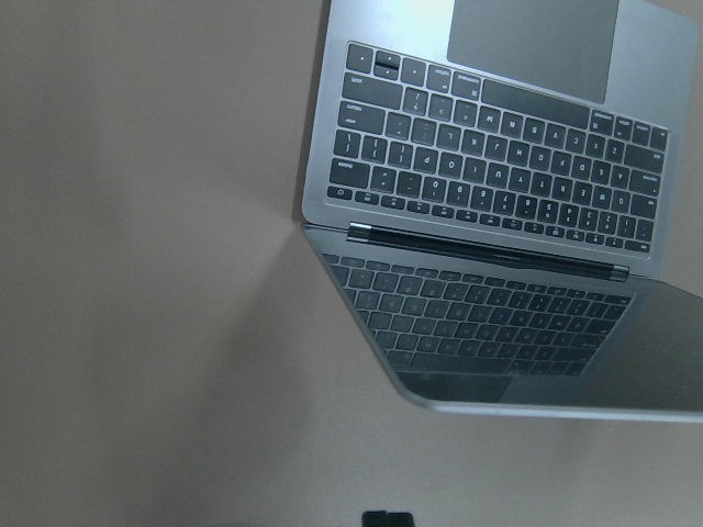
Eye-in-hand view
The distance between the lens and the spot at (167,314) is 0.321 m.
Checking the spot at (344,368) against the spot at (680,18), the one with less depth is the spot at (344,368).
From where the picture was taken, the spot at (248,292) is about 0.335 m away.
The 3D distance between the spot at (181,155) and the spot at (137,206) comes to 0.041 m.
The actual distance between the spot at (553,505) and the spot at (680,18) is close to 0.412 m.
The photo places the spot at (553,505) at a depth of 0.418 m.
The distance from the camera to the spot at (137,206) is 0.311 m.
